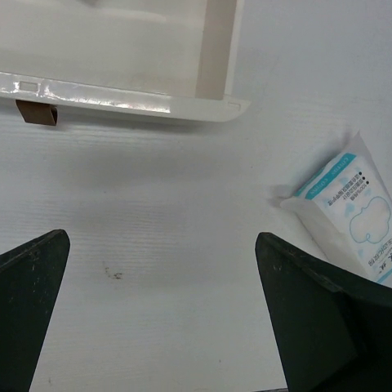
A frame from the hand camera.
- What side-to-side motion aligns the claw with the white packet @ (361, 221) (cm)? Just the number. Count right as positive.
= 17.0
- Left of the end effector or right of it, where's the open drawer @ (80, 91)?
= left
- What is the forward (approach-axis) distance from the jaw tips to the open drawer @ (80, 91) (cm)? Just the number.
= 8.3
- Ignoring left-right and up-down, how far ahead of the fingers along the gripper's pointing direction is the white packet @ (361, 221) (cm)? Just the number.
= 8.2
